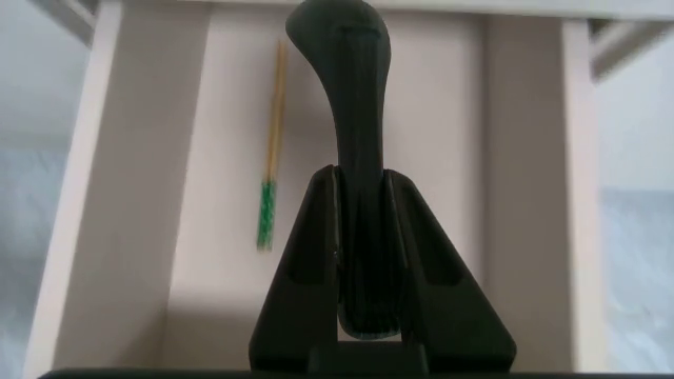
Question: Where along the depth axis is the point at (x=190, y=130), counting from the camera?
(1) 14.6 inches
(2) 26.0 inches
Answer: (1) 14.6 inches

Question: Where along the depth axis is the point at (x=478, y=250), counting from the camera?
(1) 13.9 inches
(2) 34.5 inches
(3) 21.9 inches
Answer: (1) 13.9 inches

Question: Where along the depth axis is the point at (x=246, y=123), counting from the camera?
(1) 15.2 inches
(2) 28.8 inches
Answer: (1) 15.2 inches

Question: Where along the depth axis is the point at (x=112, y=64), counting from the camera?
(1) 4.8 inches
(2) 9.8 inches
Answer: (2) 9.8 inches

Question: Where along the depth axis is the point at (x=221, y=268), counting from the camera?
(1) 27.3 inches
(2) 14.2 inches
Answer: (2) 14.2 inches

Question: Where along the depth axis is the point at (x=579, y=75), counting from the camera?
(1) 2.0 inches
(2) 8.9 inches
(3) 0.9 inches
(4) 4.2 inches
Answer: (2) 8.9 inches

